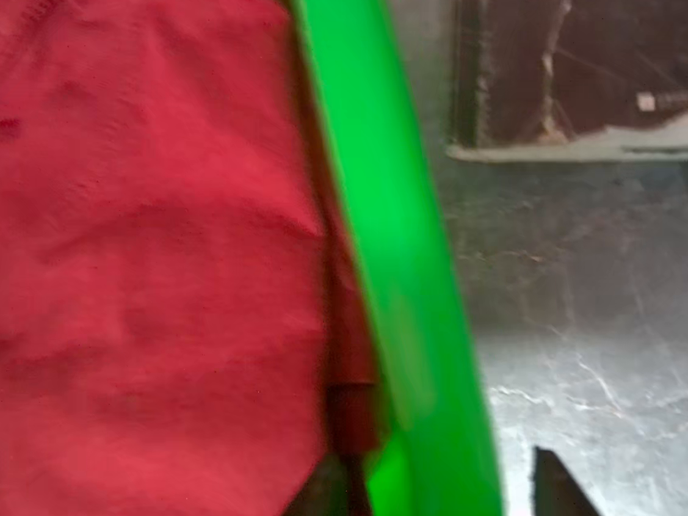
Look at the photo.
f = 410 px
### what is distance of pixel (457, 39) to the camera
6.0 inches

### Tell me the distance between pixel (529, 330) and pixel (29, 154).
7.3 inches

### In this picture, how far from the camera is pixel (674, 203)?
4.9 inches

### Looking at this photo, is pixel (671, 105) or pixel (29, 154) farther from where the picture was taken?
pixel (29, 154)

### Which one is more in the foreground, pixel (3, 316) or pixel (61, 409)?
pixel (61, 409)

### Report the point-to-point distance between pixel (3, 316) and pixel (671, 105).
9.0 inches

